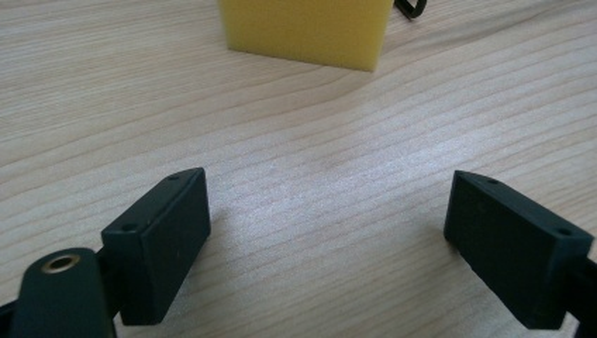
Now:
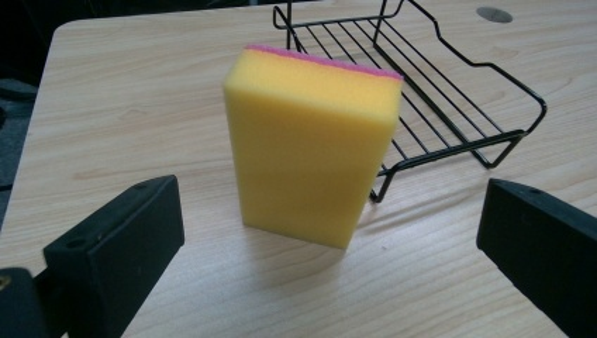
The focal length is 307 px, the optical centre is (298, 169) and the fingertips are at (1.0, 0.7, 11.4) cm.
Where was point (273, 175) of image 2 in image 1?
out of view
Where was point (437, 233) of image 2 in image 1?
[504, 51]
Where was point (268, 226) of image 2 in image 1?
[262, 50]
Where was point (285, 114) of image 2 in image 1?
out of view
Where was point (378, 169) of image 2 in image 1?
out of view
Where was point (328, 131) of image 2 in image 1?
out of view
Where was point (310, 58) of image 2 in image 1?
out of view
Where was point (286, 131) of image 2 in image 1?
out of view
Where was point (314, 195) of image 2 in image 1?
out of view
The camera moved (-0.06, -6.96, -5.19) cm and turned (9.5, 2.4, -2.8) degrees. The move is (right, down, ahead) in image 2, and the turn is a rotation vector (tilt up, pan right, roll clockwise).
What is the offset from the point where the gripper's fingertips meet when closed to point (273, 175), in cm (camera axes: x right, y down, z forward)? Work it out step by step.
In image 1: out of view, so can't triangulate
Depth ≈ 15.1 cm
Right of the camera = (x - centre x) * depth / focal length = (273 - 298) * 15.1 / 307 = -1.2 cm
Down from the camera = (y - centre y) * depth / focal length = (175 - 169) * 15.1 / 307 = 0.3 cm
From the fingertips = (right, down, depth) - fingertips = (-1.2, 0.3, 15.1) - (1.0, 0.7, 11.4) = (-2.2, -0.4, 3.7) cm
Would the fingertips close on that exact spot? no
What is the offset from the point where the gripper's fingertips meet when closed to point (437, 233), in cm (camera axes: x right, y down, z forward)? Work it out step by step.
In image 1: (504, 51)
Lens distortion: small
Without the rotation = (504, 51) rotated by (-9.5, -2.4, 2.8) degrees = (481, 118)
Disparity in y = 118 - 233 = -115 px
Pixels from centre = 118 - 169 = -51 px
Depth = (focal length * move down - pixels from centre * move ahead) / disparity = (307 * (-6.96) - (-51) * (-5.19)) / (-115) = (-2136.72 - 264.69) / (-115) = -2401.41 / (-115) = 20.9 cm
Right of the camera = (x - centre x) * depth / focal length = (437 - 298) * 20.9 / 307 = 9.5 cm
Down from the camera = (y - centre y) * depth / focal length = (233 - 169) * 20.9 / 307 = 4.4 cm
From the fingertips = (right, down, depth) - fingertips = (9.5, 4.4, 20.9) - (1.0, 0.7, 11.4) = (8.5, 3.7, 9.5) cm
Would the fingertips close on that exact spot? no
